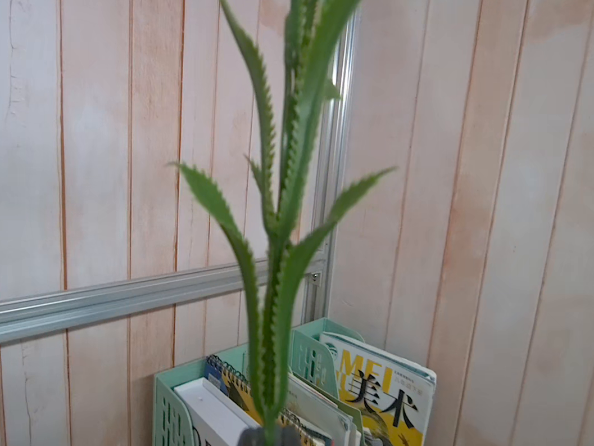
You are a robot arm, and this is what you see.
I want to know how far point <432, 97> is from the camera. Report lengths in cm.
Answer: 58.1 cm
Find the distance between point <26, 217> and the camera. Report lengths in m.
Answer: 0.367 m
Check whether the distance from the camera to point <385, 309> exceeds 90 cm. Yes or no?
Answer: no
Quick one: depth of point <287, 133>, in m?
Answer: 0.099 m
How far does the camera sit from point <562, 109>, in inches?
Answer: 19.1 in
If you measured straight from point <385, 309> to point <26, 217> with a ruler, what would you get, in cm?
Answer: 52.8 cm
